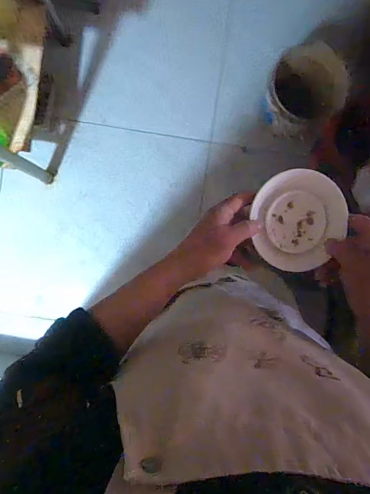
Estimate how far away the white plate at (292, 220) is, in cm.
47.3
